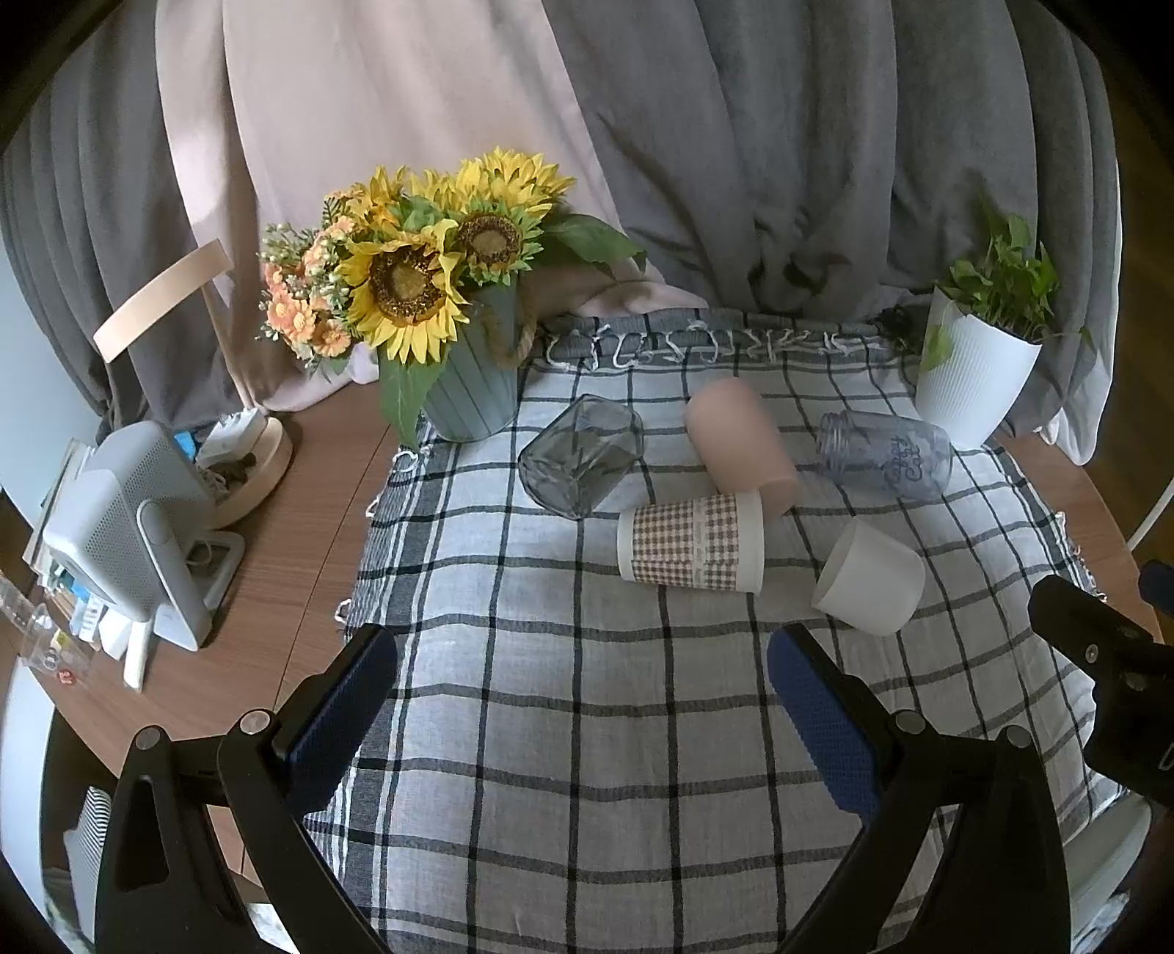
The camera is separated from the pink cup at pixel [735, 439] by 12.9 in.
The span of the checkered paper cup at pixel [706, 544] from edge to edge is 2.2 in.
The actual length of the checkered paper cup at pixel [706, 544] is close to 3.6 in.
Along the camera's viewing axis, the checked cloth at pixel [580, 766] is 9.2 in out.
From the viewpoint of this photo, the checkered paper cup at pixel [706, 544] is 10.5 in away.
